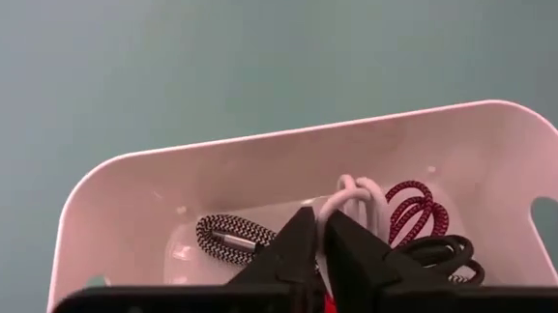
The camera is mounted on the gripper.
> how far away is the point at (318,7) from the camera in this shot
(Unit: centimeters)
27.7 cm
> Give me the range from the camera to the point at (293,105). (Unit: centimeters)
23.4 cm
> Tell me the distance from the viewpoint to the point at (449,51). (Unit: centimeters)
25.3 cm
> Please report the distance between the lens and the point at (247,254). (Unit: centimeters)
18.5 cm
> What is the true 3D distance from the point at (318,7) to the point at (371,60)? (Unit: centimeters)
7.2 cm
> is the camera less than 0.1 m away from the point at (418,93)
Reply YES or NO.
NO
